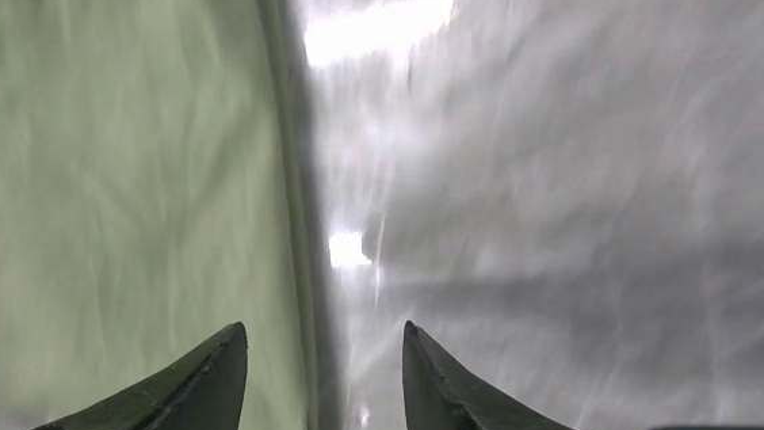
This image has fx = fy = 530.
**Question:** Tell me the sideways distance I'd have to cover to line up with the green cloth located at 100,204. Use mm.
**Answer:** left 96

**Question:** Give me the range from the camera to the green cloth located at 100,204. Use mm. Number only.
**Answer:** 222

